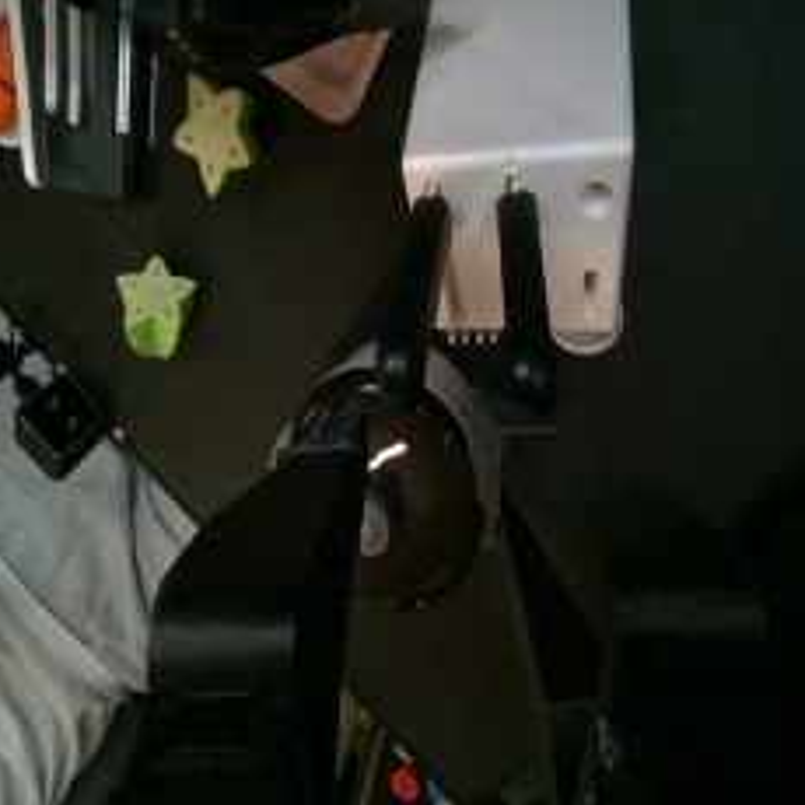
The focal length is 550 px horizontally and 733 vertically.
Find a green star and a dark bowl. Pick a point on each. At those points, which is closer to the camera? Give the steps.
Green star: at (159, 299), depth ≈ 34.7 cm
Dark bowl: at (397, 516), depth ≈ 28.5 cm
Depths: 28.5 < 34.7
Closer: dark bowl
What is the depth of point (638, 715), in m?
0.070
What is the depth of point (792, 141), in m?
0.250
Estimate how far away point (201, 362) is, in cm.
39.3
